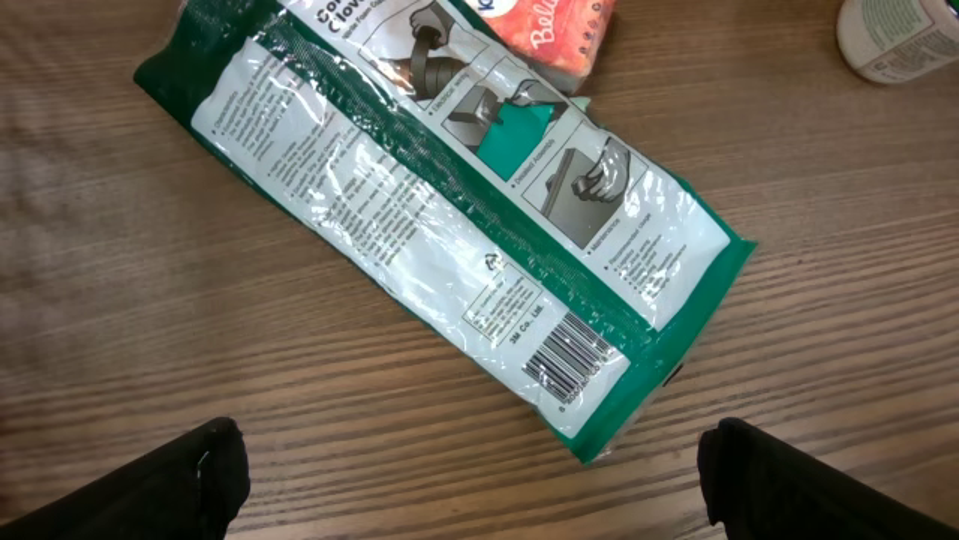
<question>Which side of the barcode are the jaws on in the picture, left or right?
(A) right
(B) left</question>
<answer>B</answer>
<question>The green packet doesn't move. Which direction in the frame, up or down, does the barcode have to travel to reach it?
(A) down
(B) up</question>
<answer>B</answer>
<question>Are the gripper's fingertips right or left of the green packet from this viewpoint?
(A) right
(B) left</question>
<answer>B</answer>
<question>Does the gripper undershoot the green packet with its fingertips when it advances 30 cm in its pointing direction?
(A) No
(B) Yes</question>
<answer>A</answer>
